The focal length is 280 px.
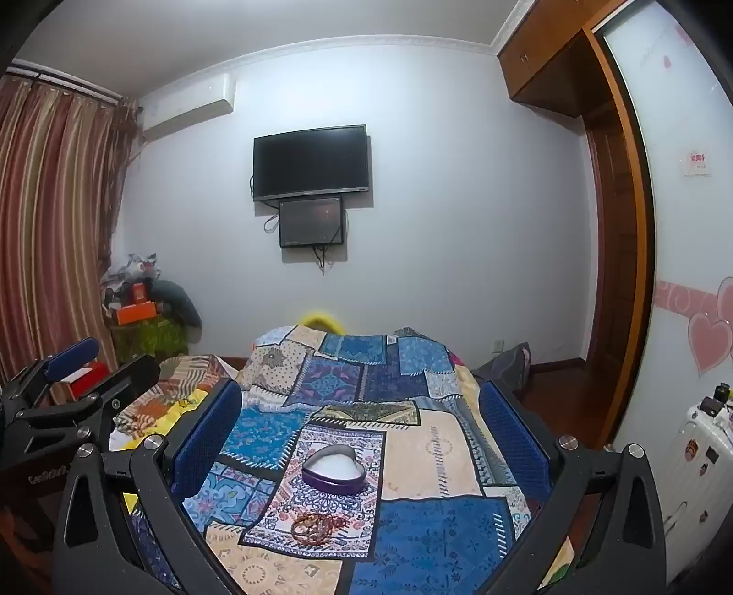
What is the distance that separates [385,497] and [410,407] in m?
0.319

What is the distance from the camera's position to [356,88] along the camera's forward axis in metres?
1.499

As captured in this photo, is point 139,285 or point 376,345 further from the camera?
point 139,285

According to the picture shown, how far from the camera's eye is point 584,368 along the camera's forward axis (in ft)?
5.498

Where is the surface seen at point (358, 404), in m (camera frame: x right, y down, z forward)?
(0.002, 0.279, 0.737)

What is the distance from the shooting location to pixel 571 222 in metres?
1.574

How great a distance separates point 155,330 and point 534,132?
2.943 metres

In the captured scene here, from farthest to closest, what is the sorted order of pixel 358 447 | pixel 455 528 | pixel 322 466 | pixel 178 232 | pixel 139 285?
1. pixel 178 232
2. pixel 139 285
3. pixel 358 447
4. pixel 322 466
5. pixel 455 528

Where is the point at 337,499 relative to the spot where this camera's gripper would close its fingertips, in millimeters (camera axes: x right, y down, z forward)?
(-31, 264, 225)

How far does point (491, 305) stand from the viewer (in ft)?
5.717

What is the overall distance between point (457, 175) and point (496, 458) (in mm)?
1637

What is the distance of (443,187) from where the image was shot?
5.276 feet

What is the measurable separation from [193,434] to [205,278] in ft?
6.654

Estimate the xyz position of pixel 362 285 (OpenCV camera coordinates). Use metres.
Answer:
(0.032, -0.107, 1.762)

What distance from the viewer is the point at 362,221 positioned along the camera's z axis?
168.4cm

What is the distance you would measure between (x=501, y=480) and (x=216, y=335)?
1983 millimetres

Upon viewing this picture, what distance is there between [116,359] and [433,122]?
2.719 metres

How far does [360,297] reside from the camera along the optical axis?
5.838 ft

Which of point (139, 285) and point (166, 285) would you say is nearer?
point (139, 285)

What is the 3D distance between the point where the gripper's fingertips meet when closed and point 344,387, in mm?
737

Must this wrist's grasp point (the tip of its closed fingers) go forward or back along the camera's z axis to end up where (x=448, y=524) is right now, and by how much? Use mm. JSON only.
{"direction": "forward", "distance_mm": 150}

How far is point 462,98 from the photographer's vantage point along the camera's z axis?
4.800ft

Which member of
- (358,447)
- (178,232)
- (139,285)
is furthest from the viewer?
(178,232)

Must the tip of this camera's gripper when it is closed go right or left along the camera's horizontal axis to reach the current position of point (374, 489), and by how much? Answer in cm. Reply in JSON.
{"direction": "right", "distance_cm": 2.6}

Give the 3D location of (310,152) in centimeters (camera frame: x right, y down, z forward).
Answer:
(-28.6, -91.6, 153.7)

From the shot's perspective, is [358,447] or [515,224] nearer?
[358,447]

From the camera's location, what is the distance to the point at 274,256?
1757mm
